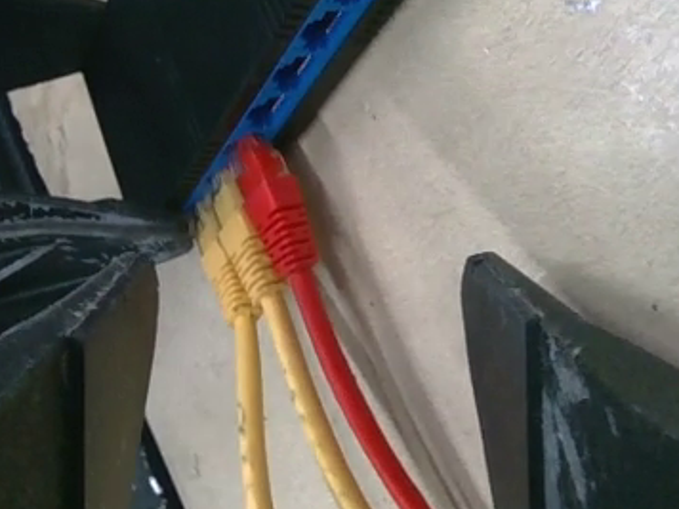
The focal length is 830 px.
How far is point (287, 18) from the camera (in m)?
0.166
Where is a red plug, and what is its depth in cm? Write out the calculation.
Pixel: (271, 193)
Edges: (254, 138), (296, 273)
Size in the image = √((296 − 254)² + (273 − 138)²) = 141 px
Real size ≈ 3.4 cm
Distance from the camera = focal length × real size / size in the image = 830 × 3.4 / 141 = 20.0 cm
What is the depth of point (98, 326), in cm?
10.4
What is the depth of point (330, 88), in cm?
20.2
